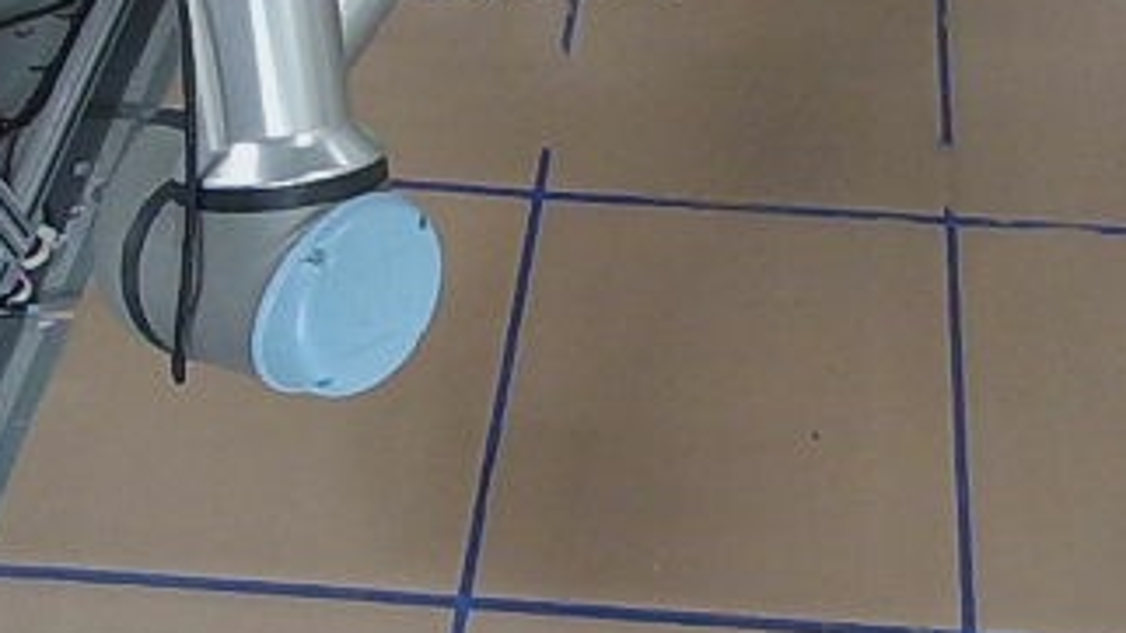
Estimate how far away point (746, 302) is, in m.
1.186
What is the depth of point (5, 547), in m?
1.048
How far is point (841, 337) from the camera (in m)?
1.164
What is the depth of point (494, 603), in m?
1.026
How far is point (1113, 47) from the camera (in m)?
1.367
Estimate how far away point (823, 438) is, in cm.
110.7
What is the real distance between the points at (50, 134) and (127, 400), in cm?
127.8
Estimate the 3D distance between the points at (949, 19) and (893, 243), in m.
0.308
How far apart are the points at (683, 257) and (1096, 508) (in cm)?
42.8
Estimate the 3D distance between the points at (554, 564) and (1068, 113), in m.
0.688
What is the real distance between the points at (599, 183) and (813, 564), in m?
0.431
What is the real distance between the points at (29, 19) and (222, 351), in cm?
201.2
